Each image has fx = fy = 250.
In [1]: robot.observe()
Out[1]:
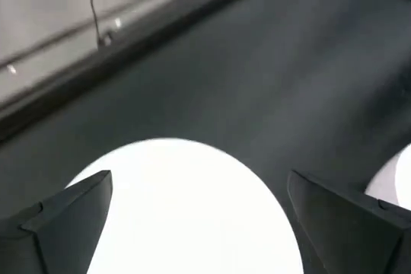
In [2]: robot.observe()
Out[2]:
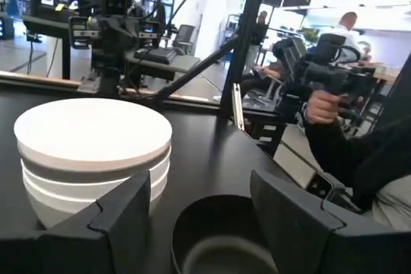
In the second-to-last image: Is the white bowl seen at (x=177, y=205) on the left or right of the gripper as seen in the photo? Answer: Left.
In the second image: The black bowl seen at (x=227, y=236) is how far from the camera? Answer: It's 0.297 m away.
